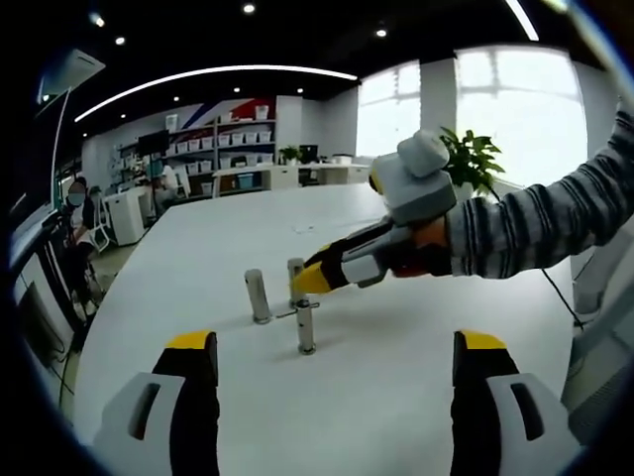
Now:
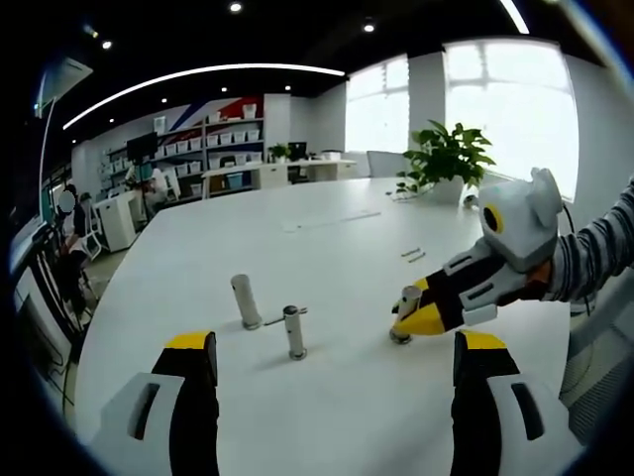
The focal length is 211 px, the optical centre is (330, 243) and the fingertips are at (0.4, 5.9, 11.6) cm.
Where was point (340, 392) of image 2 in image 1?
[348, 385]
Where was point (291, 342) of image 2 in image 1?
[301, 337]
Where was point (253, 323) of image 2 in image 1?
[263, 318]
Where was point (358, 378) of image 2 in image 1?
[366, 372]
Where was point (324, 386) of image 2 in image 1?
[332, 379]
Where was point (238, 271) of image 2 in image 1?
[250, 266]
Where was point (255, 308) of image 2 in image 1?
[266, 304]
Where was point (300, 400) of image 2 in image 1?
[308, 393]
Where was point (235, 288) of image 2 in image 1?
[248, 281]
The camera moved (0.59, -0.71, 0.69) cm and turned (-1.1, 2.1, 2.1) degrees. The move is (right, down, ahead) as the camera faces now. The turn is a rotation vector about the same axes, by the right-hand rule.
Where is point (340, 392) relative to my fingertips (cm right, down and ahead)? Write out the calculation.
Same point in image 1: (348, 385)
Lens distortion: too large to triangulate
Estimated depth: about 15.1 cm
Right of the camera: about 0.9 cm
Down from the camera: about 13.1 cm
From the fingertips = (right, down, depth) - fingertips = (0.9, 13.1, 15.1) - (0.4, 5.9, 11.6) = (0.5, 7.2, 3.5) cm
Between the fingers? no
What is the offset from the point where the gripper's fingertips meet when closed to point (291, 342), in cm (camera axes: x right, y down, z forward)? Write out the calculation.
Same point in image 1: (301, 337)
Lens distortion: too large to triangulate
Estimated depth: about 17.5 cm
Right of the camera: about -3.5 cm
Down from the camera: about 9.1 cm
From the fingertips = (right, down, depth) - fingertips = (-3.5, 9.1, 17.5) - (0.4, 5.9, 11.6) = (-3.9, 3.2, 5.9) cm
Between the fingers? no
